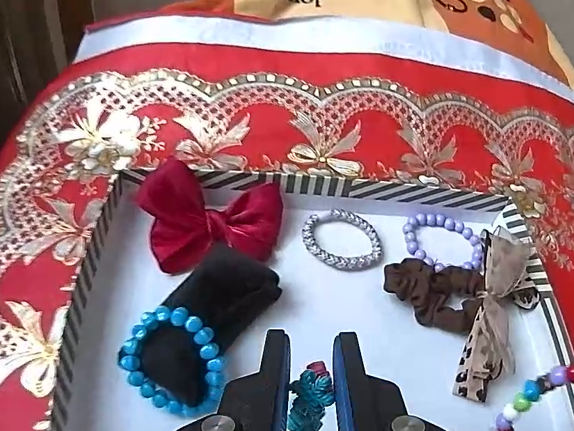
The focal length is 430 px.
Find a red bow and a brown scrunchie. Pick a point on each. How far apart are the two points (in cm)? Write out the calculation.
Red bow: pixel (184, 230), depth: about 29.6 cm
Brown scrunchie: pixel (427, 289), depth: about 28.5 cm
Offset across the image: about 17.4 cm
Depth offset = 29.6 - 28.5 = 1.1 cm
Distance = sqrt(offset across the image^2 + depth offset^2) = sqrt(17.4^2 + 1.1^2) = 17.4 cm
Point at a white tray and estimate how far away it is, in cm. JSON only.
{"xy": [99, 412], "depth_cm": 22.3}
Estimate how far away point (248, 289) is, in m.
0.268
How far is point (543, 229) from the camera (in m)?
0.383
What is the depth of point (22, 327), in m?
0.250
